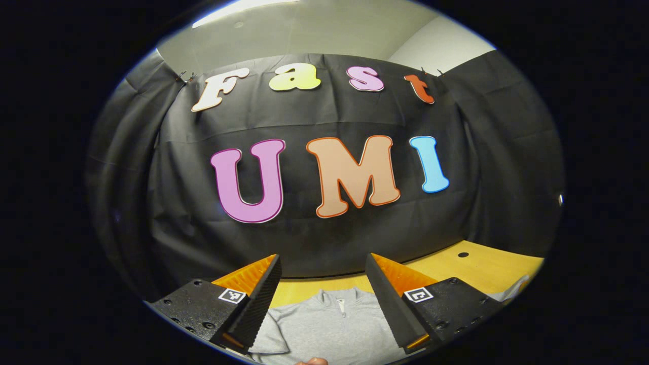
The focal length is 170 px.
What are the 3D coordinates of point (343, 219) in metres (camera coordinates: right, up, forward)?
(0.072, -0.147, 0.582)

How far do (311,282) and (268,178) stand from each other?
48.8 centimetres

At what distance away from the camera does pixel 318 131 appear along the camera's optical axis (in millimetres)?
594

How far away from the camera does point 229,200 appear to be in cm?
53.1

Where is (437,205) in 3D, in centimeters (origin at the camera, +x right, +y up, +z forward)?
(51.6, -10.8, 60.0)

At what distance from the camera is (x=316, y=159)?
581 millimetres

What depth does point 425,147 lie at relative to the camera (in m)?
0.633

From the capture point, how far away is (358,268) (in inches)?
22.50

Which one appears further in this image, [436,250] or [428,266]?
[436,250]

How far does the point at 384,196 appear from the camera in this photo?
23.42 inches

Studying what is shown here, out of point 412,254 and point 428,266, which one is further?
point 412,254

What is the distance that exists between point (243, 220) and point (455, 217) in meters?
0.967

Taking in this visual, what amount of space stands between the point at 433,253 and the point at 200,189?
1069 millimetres

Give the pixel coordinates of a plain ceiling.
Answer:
(314, 30)

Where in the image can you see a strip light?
(238,6)

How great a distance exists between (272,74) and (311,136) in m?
0.471

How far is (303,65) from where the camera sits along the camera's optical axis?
0.631 meters

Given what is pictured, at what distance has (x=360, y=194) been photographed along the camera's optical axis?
0.589 m
